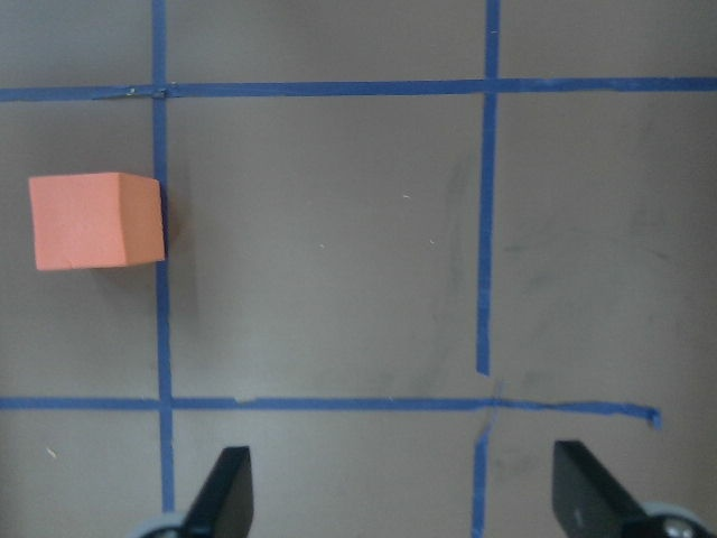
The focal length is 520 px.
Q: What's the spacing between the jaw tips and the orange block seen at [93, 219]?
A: Roughly 26.7 centimeters
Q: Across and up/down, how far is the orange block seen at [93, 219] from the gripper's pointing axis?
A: 18.5 centimeters left, 7.3 centimeters up
